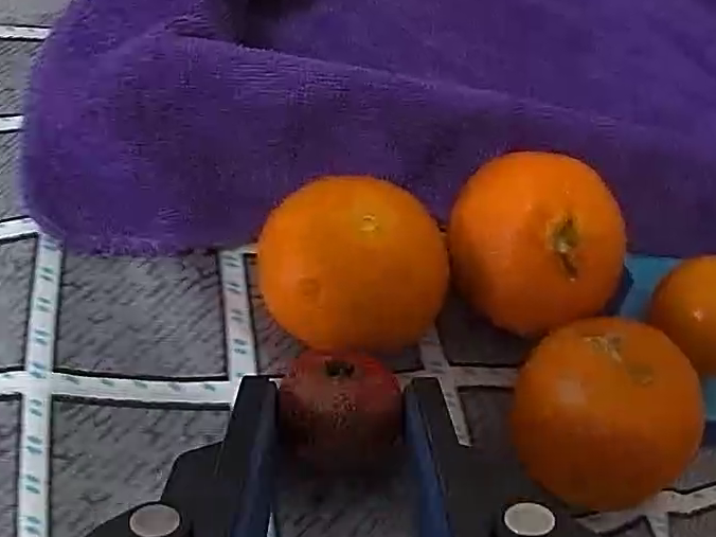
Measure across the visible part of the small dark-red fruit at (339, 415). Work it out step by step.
True span ≈ 2.2 cm
Endpoints: (337, 471), (342, 353)
Apparent span = √((342 − 337)² + (471 − 353)²) = 118 px
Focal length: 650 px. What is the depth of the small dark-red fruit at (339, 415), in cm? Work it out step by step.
Depth = focal length × true span / apparent span = 650 × 2.2 / 118 = 12.1 cm
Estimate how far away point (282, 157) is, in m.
0.14
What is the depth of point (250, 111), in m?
0.14
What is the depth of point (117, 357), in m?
0.13
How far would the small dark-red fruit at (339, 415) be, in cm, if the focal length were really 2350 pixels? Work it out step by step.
Depth = focal length × true span / apparent span = 2350 × 2.2 / 118 = 43.8 cm
